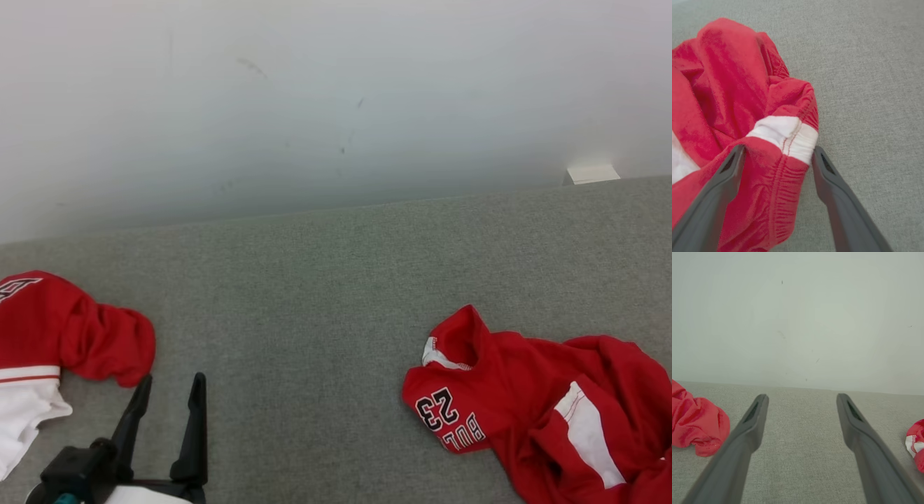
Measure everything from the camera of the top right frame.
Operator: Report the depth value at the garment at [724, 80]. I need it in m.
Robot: 0.131 metres
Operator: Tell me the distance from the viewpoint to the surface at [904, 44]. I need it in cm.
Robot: 18.4 centimetres
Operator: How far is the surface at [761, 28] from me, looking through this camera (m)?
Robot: 0.212 metres
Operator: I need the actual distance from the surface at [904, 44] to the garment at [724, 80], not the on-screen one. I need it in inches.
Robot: 7.1 inches
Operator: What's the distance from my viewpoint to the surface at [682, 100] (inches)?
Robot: 5.1 inches
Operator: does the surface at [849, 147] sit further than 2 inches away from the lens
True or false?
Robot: true
